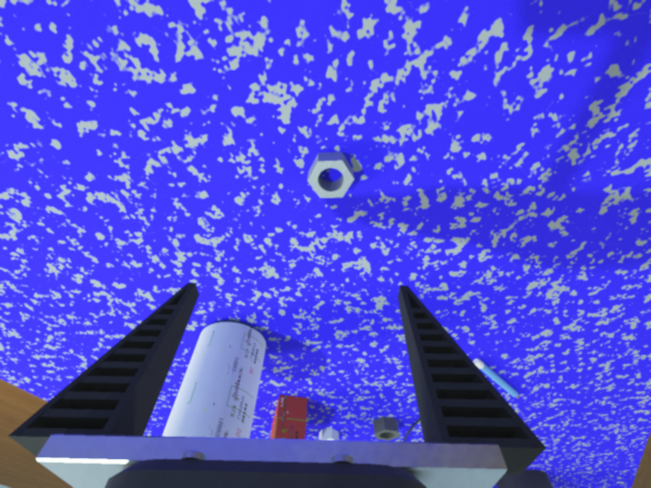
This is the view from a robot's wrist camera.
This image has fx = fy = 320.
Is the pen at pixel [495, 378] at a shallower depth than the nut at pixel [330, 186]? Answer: No.
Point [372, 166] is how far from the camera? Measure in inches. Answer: 8.3 inches.
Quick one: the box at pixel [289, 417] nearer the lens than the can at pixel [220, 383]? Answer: No.
